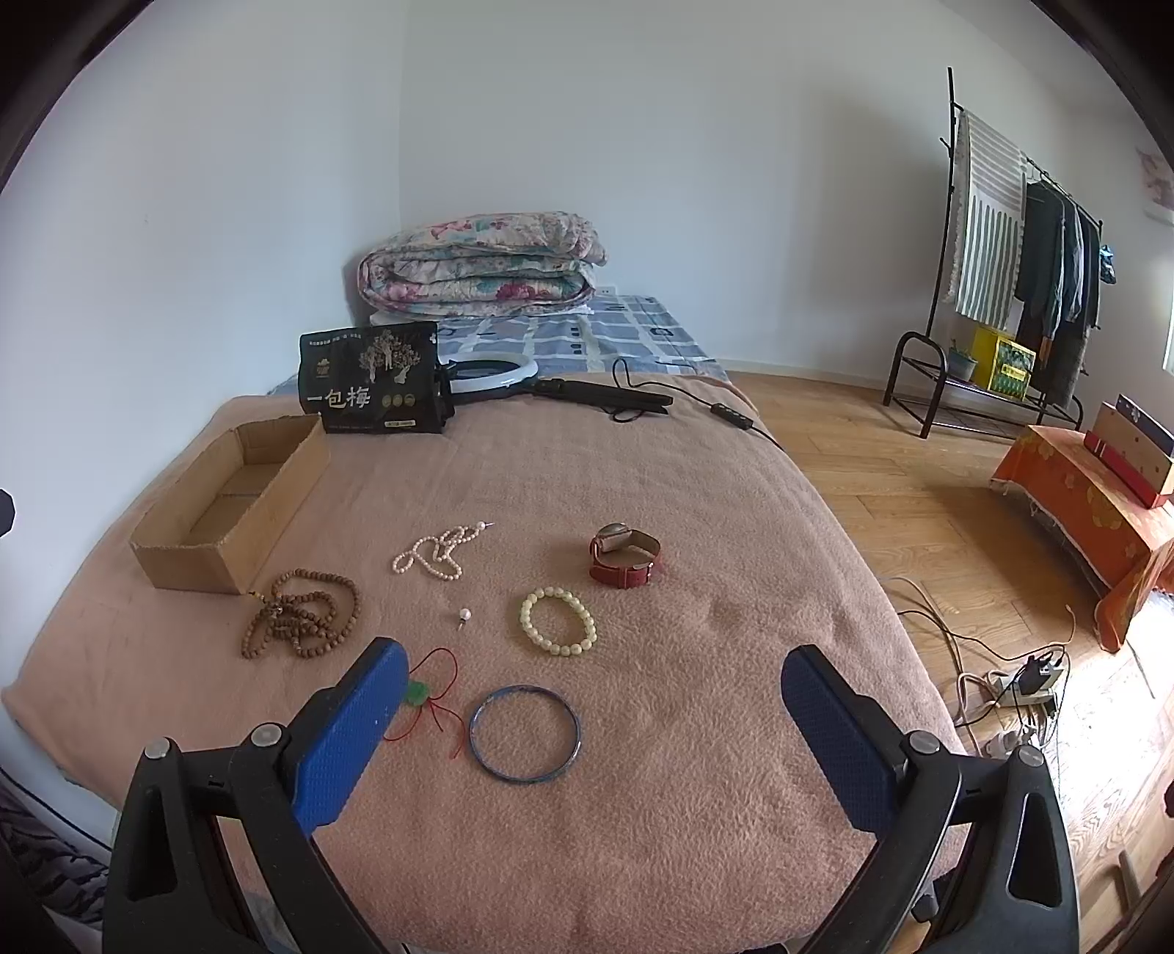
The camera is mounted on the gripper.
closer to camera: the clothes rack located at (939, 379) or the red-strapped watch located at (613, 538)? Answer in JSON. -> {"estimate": "red-strapped watch"}
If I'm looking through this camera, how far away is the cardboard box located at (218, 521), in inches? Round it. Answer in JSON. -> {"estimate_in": 16}
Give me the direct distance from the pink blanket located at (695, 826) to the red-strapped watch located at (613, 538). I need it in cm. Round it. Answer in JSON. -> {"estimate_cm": 24}
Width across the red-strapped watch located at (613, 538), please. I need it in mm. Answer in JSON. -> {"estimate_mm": 57}
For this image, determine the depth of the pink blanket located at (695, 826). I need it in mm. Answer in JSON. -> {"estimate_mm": 205}
